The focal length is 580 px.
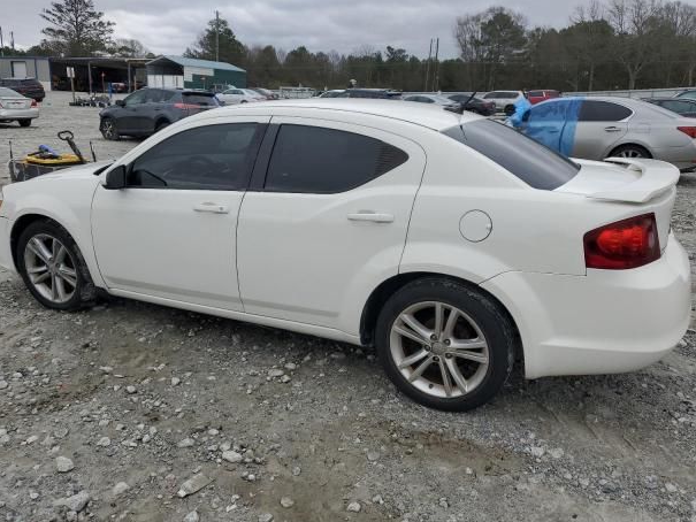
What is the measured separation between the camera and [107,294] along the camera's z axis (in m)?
4.28

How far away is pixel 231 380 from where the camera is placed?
3.49 metres

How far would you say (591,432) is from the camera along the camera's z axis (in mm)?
2971

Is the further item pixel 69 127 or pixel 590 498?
pixel 69 127

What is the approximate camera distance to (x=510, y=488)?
8.46 ft

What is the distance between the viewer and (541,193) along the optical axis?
2.74 m

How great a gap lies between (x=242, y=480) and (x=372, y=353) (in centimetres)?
139

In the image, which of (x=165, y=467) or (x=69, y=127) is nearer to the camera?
(x=165, y=467)

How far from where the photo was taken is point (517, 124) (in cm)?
981

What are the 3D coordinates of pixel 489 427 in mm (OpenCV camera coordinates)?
(729, 856, 3002)

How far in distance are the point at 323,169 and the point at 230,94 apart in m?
32.4

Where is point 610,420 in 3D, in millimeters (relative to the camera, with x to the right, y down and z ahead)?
(1383, 840, 3072)

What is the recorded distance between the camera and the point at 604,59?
5577 centimetres

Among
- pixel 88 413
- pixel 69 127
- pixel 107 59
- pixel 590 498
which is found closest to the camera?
pixel 590 498

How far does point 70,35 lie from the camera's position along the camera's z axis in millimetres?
76603

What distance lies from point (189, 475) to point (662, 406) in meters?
2.51

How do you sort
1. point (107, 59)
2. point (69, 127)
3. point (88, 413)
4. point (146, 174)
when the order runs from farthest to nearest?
1. point (107, 59)
2. point (69, 127)
3. point (146, 174)
4. point (88, 413)

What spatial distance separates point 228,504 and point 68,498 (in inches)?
27.3

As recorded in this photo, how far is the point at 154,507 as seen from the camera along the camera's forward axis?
247 centimetres

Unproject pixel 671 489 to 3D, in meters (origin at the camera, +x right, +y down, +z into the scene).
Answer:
(1.42, 1.00, 2.56)

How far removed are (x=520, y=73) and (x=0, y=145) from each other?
56620 millimetres

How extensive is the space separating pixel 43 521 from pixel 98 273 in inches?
79.3

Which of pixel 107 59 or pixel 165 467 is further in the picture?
pixel 107 59
